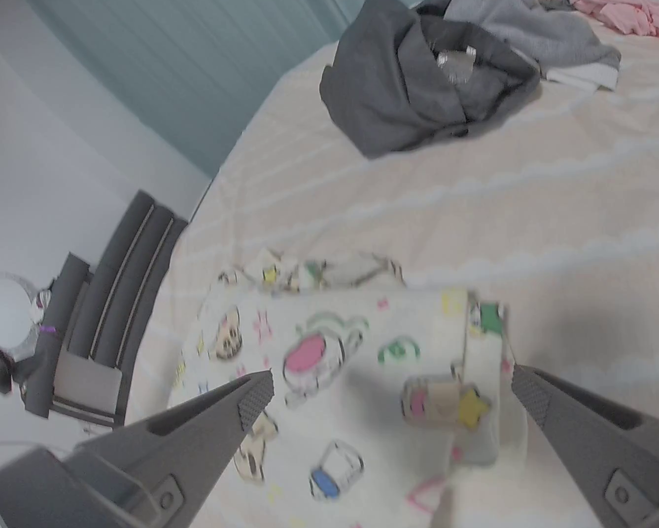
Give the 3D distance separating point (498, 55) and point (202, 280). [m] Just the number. 0.523
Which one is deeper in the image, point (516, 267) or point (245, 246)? point (245, 246)
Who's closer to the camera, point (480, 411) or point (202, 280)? point (480, 411)
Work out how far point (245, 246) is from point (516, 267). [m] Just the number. 0.343
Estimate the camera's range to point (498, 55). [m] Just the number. 0.177
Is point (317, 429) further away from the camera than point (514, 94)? no
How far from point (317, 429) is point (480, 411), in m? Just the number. 0.087
